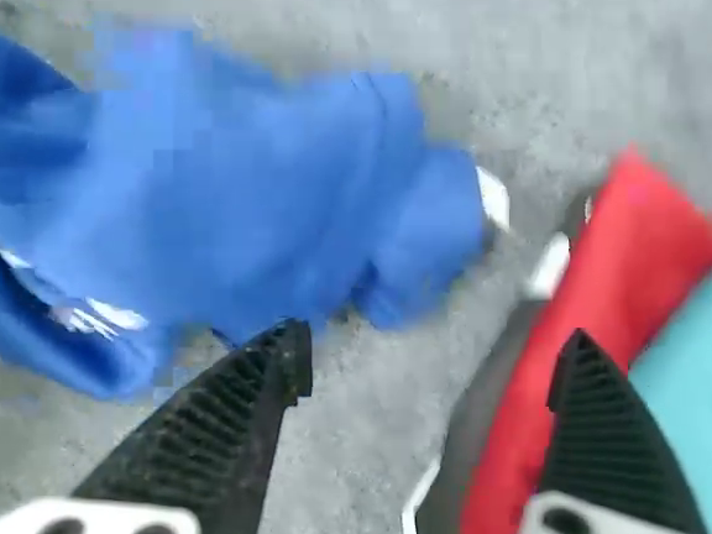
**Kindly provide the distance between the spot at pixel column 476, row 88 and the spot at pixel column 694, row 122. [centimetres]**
8.6 cm.

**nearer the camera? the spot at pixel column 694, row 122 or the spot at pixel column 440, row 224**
The spot at pixel column 440, row 224.

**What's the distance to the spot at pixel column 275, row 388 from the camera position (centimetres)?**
11.4 cm.

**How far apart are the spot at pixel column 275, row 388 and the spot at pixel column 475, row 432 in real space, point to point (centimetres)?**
10.4 cm.

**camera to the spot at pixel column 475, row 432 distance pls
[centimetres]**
19.5 cm.

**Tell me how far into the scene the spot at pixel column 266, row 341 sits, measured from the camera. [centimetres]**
12.2 cm.

